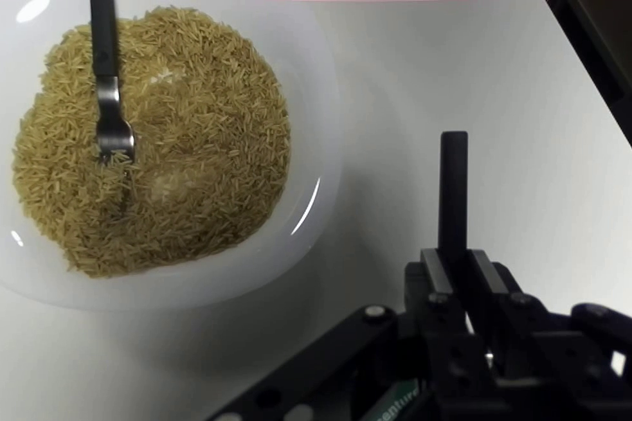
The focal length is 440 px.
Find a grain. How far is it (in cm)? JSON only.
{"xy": [203, 101], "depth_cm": 27.7}
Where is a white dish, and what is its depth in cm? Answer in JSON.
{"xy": [17, 27], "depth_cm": 25.9}
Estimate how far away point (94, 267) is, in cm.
23.5
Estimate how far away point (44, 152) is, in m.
0.256
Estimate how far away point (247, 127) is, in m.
0.274
